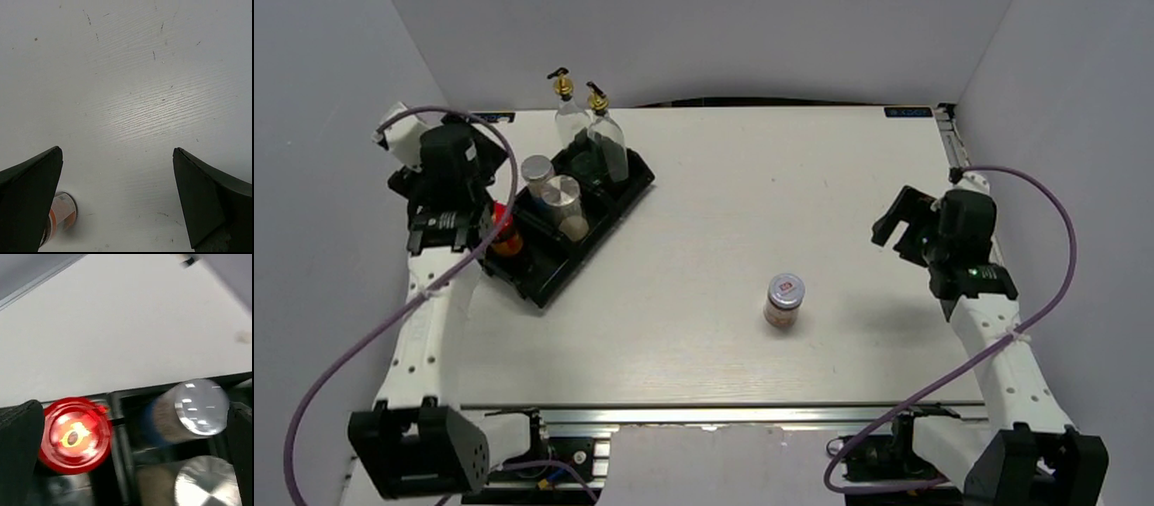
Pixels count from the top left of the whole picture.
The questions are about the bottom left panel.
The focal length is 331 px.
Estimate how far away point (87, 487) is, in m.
0.39
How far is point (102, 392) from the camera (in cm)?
44.6
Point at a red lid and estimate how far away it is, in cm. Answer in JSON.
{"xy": [75, 434], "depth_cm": 27.8}
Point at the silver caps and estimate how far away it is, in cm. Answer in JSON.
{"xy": [201, 407], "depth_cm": 31.8}
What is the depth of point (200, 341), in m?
0.53
